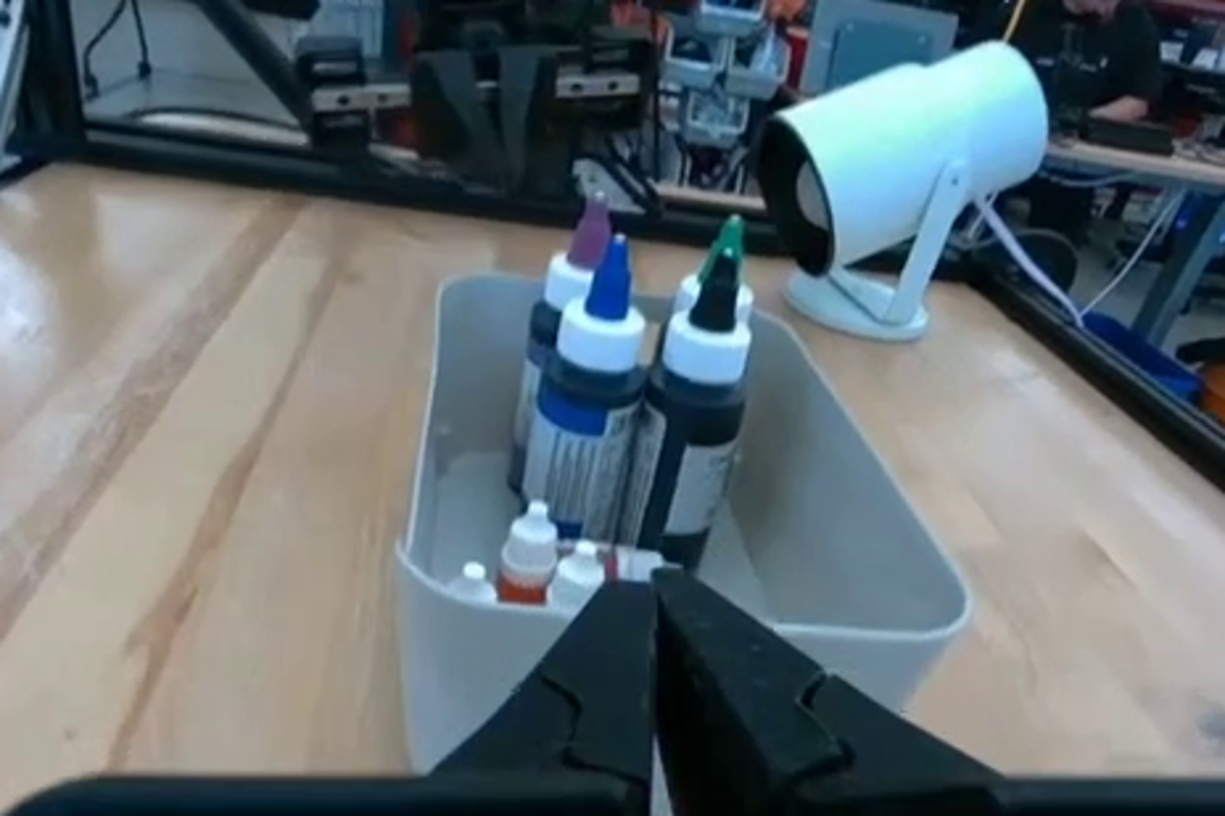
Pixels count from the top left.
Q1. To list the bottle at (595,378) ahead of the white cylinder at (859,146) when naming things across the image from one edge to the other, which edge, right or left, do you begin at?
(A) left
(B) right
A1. (A) left

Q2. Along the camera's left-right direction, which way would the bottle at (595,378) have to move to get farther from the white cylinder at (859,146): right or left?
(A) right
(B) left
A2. (B) left

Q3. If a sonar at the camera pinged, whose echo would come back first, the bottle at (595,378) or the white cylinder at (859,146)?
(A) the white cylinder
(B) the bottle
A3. (B) the bottle

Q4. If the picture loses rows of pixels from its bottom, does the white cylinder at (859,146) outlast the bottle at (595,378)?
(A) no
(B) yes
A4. (B) yes

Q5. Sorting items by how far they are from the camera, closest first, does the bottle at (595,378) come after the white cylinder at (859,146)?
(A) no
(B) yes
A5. (A) no

